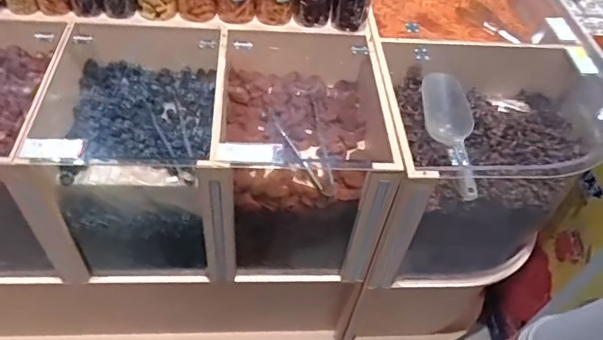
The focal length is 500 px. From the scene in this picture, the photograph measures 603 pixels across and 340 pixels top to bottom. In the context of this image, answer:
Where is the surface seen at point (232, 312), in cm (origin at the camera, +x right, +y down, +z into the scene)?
(-20.7, 42.6, 150.0)

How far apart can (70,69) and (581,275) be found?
128.3cm

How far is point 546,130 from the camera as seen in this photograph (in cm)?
116.9

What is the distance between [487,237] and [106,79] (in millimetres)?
970

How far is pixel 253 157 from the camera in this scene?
874mm

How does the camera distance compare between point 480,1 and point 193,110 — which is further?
point 480,1

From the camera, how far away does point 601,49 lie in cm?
120.2

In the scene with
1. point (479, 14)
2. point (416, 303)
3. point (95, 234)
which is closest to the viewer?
point (95, 234)

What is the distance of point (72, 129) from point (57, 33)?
235 millimetres

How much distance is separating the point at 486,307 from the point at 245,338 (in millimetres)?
824

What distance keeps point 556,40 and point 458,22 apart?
24.9cm

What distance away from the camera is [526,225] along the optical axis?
122.9 cm

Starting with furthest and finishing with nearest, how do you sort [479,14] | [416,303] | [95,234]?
[416,303] → [479,14] → [95,234]

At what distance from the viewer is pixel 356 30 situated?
1175 millimetres

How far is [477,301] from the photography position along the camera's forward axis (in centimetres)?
162.6

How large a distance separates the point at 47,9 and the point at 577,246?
136.5 centimetres

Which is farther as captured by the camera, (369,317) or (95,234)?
(369,317)

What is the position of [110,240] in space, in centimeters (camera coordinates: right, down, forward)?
(-40.2, 14.9, 105.7)

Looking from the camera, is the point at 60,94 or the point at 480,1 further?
the point at 480,1

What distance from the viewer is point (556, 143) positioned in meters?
1.150

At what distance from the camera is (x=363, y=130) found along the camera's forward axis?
3.610 feet

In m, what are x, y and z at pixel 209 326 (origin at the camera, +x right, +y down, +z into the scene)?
(-0.276, 0.469, 1.511)

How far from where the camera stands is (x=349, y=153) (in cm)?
110.3
